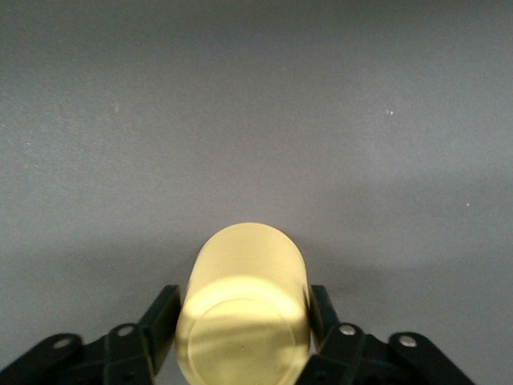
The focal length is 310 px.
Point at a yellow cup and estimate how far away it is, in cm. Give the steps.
Position in the image: (243, 329)
Endpoints: (183, 303), (308, 303)
Apparent size = 308 - 183 = 125 px
Physical size ≈ 5.4 cm
Depth = focal length · physical size / apparent size = 310 · 5.4 / 125 = 13.4 cm
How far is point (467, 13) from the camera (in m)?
0.200
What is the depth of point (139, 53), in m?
0.195
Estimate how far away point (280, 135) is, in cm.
20.1
